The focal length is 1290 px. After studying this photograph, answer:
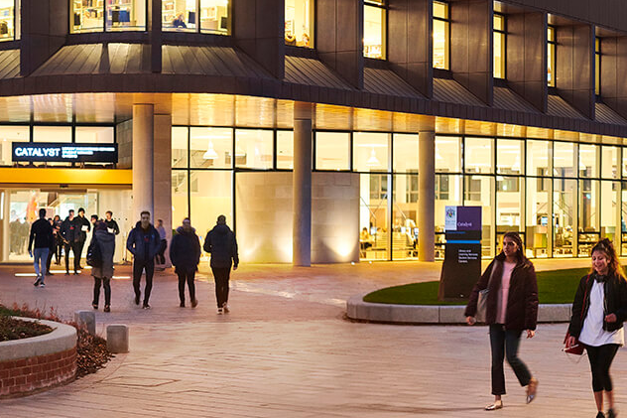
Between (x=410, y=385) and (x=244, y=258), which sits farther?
(x=244, y=258)

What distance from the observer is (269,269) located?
1437 inches

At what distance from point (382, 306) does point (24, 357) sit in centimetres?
956

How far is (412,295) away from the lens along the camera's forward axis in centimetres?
2545

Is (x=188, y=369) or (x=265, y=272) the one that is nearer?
(x=188, y=369)

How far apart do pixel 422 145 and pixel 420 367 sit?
25683 millimetres

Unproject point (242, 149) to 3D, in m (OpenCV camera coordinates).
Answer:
(-2.14, -1.83, 39.68)

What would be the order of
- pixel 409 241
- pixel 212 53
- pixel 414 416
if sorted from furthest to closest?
pixel 409 241
pixel 212 53
pixel 414 416

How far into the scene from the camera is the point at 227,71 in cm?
3362

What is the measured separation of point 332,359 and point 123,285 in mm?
14102

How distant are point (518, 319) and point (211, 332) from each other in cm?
908

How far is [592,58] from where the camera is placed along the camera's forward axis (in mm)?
45739

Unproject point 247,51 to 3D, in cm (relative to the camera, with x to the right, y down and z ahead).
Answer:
(-178, -428, 3508)

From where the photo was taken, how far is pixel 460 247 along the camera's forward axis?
2511cm

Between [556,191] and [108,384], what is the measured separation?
35432mm

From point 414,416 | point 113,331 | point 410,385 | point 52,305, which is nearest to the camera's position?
point 414,416

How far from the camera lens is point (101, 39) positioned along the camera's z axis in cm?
3458

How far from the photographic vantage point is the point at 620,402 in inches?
510

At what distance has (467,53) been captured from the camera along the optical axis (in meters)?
41.5

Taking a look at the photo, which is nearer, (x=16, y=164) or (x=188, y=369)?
(x=188, y=369)

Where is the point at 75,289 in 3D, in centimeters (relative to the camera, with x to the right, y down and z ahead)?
(-528, 178, 2962)

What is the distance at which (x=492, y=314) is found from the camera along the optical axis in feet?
41.9

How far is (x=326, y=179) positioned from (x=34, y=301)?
14.4 m
